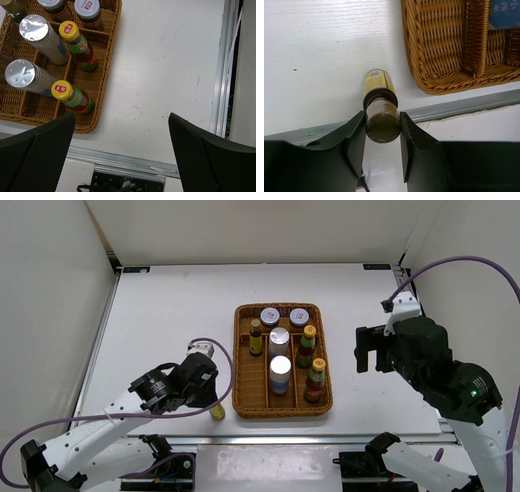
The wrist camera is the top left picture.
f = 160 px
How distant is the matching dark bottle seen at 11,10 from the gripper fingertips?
about 0.361 meters
